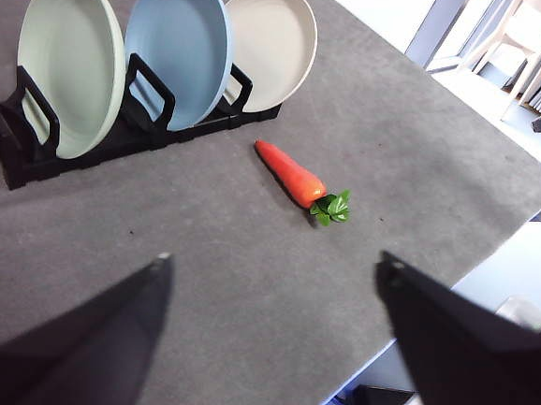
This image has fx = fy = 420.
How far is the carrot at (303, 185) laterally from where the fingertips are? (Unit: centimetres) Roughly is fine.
4 centimetres right
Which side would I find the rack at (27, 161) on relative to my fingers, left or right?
left
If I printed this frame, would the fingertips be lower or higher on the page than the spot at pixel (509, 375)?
higher
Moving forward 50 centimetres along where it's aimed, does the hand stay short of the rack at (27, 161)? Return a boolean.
false
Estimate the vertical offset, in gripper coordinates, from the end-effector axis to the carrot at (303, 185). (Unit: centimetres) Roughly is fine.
13 centimetres down
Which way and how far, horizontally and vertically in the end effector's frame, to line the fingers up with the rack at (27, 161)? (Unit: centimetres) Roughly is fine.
27 centimetres left, 7 centimetres down
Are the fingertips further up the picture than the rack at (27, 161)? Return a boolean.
false
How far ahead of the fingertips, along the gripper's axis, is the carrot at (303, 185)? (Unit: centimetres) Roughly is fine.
41 centimetres
